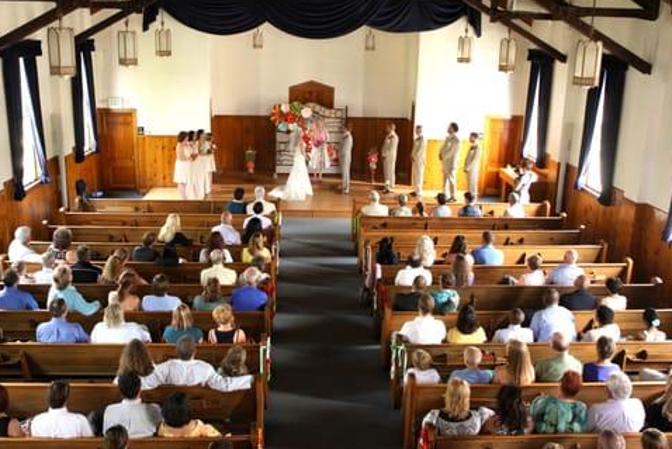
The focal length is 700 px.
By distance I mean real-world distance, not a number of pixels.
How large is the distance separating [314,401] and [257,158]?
35.3 feet

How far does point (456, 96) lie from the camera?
15.4m

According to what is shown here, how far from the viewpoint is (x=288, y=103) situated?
16.5 meters

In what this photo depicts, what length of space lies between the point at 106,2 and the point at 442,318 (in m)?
7.57

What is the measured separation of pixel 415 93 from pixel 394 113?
59.8 inches

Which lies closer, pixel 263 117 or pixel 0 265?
pixel 0 265

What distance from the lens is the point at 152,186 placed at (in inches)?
609

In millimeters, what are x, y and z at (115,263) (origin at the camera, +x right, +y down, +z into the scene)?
(-2331, 416, 7348)

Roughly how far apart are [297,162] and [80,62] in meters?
4.57

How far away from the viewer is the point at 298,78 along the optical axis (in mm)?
16843

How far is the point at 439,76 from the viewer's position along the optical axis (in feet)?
50.2

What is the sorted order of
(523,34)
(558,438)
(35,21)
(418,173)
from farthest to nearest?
(418,173)
(523,34)
(35,21)
(558,438)

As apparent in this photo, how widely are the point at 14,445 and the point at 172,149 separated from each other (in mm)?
11393

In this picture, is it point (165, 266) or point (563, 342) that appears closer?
point (563, 342)

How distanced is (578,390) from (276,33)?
1329cm

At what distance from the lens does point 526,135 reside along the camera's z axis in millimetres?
14406

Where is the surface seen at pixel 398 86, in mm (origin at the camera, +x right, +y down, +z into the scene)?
(1527, -3367, 16924)

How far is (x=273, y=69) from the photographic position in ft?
55.0

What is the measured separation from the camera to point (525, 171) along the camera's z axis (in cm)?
1243

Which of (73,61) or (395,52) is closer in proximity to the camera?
(73,61)

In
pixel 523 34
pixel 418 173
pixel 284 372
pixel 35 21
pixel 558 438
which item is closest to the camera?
pixel 558 438

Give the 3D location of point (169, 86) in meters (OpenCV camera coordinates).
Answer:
(-3.66, -3.02, 15.14)

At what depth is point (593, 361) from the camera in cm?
637
